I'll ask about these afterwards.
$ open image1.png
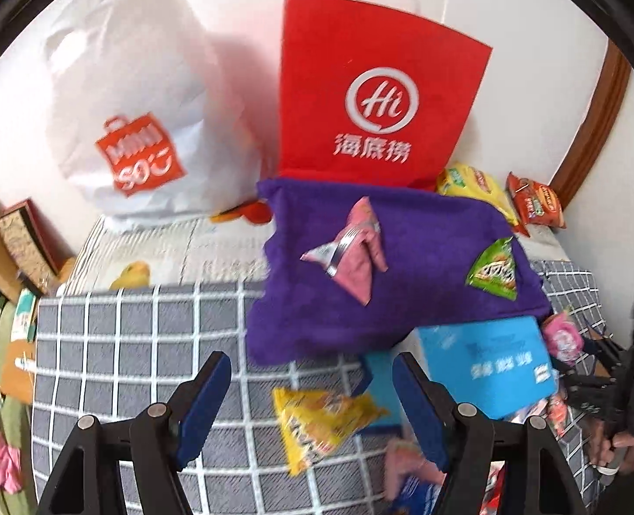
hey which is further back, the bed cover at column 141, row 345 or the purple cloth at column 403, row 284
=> the purple cloth
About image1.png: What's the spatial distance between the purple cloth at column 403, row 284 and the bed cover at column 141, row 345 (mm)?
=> ~273 mm
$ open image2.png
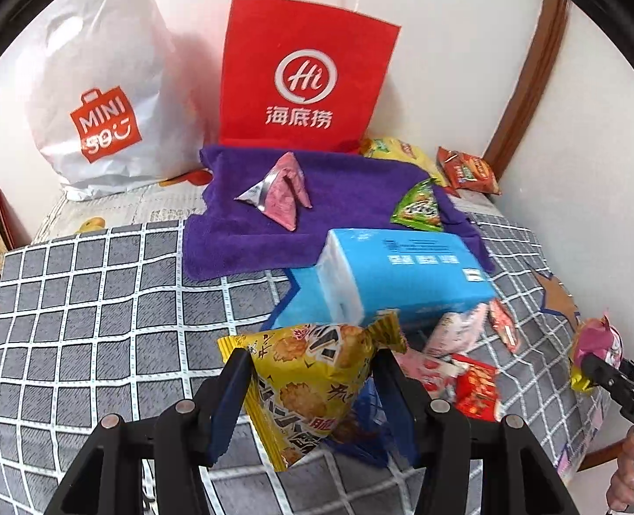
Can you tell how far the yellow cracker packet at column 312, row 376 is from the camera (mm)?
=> ~85 mm
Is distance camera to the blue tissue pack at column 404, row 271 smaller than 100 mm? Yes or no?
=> no
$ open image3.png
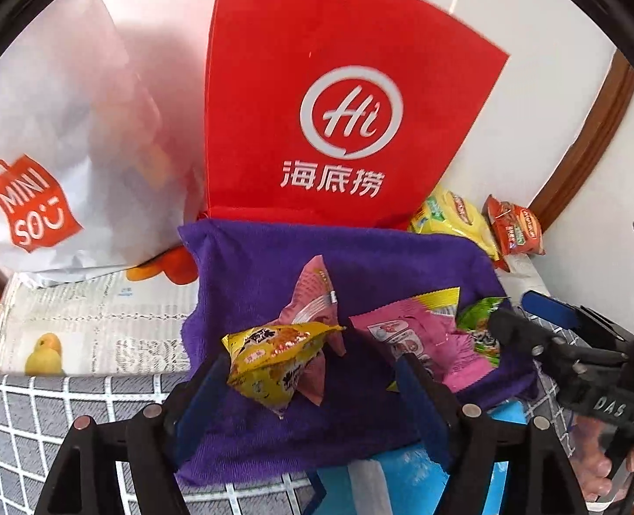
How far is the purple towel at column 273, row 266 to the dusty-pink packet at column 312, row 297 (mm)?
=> ~84 mm
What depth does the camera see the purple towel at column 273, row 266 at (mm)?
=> ~256 mm
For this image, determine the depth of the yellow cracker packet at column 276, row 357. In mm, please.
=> ~122 mm
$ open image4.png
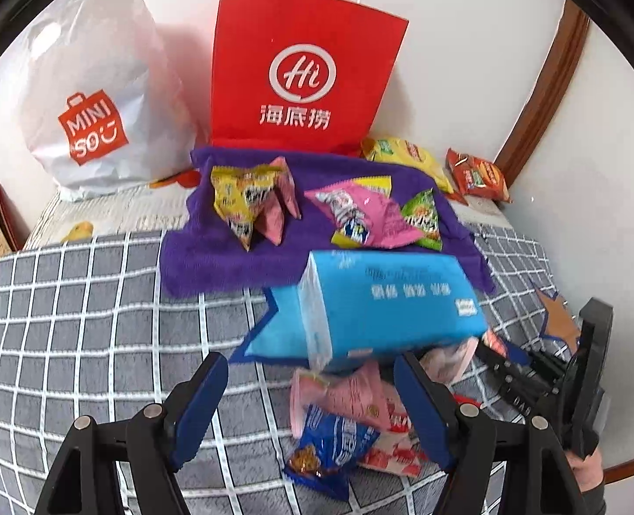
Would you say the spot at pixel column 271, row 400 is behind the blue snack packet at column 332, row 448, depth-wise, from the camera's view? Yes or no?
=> yes
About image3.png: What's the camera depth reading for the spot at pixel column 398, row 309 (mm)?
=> ~203 mm
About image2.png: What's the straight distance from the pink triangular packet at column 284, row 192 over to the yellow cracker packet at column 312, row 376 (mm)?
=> ~232 mm
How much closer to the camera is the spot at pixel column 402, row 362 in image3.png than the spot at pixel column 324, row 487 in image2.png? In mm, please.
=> 23 mm
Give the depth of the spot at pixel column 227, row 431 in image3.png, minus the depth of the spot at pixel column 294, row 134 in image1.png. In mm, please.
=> -160 mm
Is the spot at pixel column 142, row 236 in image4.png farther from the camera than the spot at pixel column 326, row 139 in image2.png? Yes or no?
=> no
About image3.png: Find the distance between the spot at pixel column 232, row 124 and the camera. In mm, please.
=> ~177 mm
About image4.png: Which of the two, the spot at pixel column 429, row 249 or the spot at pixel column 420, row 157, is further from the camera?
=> the spot at pixel column 420, row 157
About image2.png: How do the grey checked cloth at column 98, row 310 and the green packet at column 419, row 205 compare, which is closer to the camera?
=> the grey checked cloth
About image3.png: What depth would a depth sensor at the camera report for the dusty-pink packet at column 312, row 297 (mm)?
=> ~185 mm
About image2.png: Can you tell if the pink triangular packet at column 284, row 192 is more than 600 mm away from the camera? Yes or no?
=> no
